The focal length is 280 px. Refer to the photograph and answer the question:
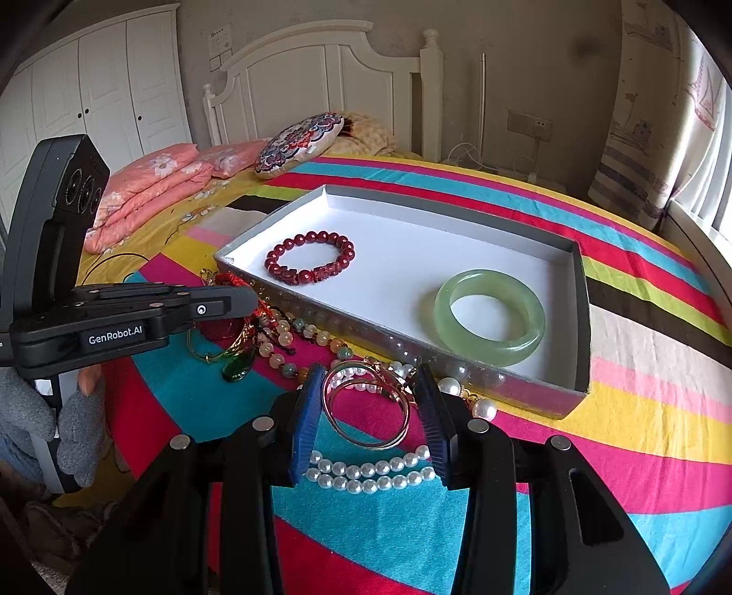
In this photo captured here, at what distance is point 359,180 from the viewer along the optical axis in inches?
16.29

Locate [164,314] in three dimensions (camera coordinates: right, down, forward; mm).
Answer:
(-90, 5, 101)

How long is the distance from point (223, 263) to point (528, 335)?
0.235 meters

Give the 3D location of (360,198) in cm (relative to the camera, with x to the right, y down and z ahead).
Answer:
(-0.9, -11.9, 30.8)

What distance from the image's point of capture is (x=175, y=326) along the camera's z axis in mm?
112

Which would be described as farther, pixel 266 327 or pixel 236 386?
pixel 266 327

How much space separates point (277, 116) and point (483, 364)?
5.160ft

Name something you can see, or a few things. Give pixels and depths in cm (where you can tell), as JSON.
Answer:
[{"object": "thin gold-toned metal bangle", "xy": [366, 412]}, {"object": "shallow white-lined grey cardboard box", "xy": [581, 321], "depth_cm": 15.2}, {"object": "striped bedspread", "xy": [641, 435]}, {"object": "pale green jade bangle", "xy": [490, 316]}, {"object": "double-strand white pearl bracelet", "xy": [366, 476]}, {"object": "dark red beaded bracelet", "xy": [311, 261]}]

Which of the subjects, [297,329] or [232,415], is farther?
[297,329]

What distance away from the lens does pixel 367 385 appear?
0.157 metres

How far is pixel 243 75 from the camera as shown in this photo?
42.88 inches

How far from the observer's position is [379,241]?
0.878ft

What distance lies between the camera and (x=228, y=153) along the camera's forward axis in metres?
1.187

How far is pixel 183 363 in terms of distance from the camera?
0.177 meters

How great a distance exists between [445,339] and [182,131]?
2.478 meters

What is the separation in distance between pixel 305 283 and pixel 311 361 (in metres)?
0.072

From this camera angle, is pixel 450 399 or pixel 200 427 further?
pixel 200 427

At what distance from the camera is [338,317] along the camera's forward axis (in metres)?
0.169
